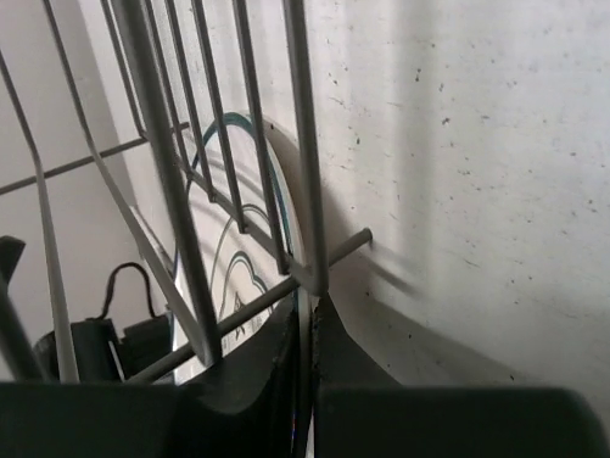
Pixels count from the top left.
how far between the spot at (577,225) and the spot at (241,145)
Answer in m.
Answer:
Straight line: 0.147 m.
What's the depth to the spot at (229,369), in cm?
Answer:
8.6 cm.
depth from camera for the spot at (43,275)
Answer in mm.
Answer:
It's about 734 mm away.
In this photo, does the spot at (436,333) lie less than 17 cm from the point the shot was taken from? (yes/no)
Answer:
Yes.
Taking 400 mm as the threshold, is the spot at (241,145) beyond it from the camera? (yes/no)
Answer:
No.
